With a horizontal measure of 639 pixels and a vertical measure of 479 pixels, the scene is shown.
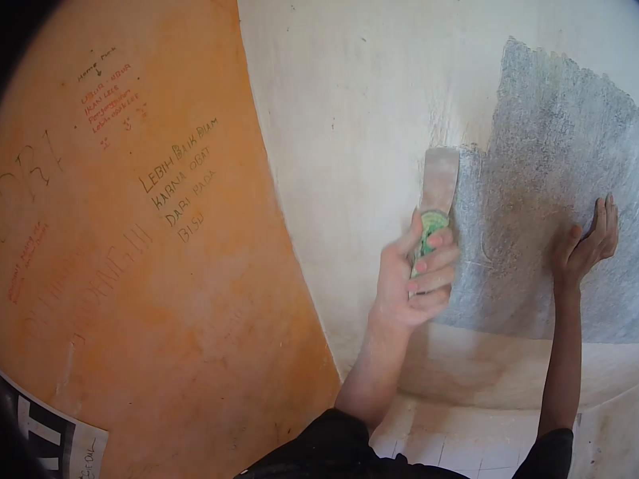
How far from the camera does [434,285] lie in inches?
8.88

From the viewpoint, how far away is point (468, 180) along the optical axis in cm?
25.6

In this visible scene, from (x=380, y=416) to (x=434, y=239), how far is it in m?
0.305

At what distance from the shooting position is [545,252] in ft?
0.830

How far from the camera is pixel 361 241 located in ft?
1.339

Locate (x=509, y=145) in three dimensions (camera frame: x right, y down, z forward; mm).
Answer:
(208, -109, 200)

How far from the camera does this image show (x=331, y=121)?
281 millimetres

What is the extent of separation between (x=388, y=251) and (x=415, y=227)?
40 millimetres

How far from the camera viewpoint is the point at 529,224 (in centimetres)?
24.5

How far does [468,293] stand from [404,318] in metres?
0.226

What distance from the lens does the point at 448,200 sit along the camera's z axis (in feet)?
0.796

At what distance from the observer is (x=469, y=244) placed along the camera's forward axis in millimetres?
318

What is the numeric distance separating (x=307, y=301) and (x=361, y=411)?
1.075 ft

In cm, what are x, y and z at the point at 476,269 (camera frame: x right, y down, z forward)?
(25.6, 4.9, 34.3)

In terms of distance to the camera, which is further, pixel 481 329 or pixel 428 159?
pixel 481 329

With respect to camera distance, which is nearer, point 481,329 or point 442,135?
point 442,135

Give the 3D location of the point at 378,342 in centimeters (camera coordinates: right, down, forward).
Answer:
(7.1, 12.9, 28.1)

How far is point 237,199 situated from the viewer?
0.321 metres

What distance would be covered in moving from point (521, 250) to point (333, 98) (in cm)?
34.1

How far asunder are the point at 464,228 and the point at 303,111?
0.890 ft
